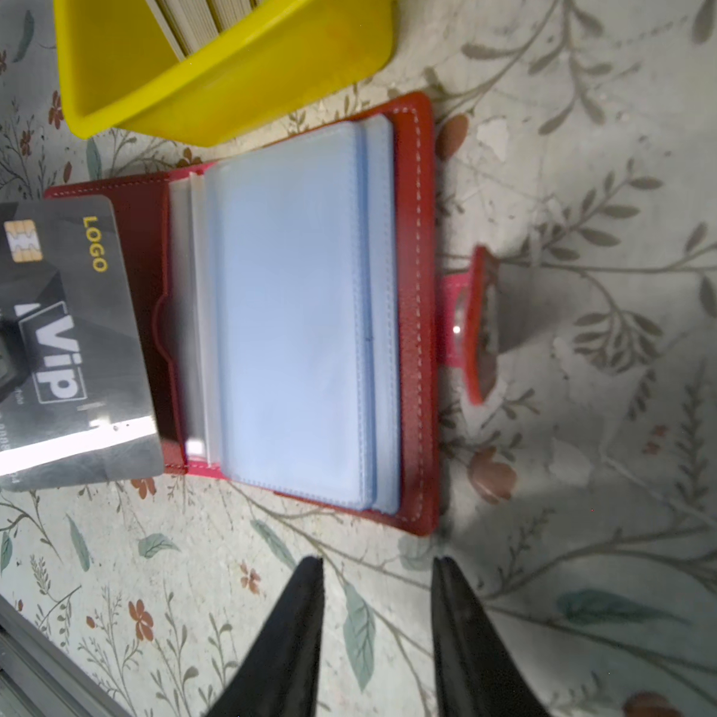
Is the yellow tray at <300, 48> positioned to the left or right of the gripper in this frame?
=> Left
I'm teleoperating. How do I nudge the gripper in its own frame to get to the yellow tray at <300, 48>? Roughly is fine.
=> 16 millimetres left, then 104 millimetres up, then 49 millimetres forward
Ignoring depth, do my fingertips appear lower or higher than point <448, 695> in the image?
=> Higher
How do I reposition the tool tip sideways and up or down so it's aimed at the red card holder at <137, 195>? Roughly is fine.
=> 86 millimetres left, then 69 millimetres up
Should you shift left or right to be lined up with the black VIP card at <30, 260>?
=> Left
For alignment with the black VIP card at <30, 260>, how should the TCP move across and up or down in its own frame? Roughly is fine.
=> 103 millimetres left, then 56 millimetres up
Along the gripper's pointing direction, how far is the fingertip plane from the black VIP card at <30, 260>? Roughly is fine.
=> 58 millimetres
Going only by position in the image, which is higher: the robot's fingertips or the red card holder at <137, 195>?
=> The red card holder at <137, 195>
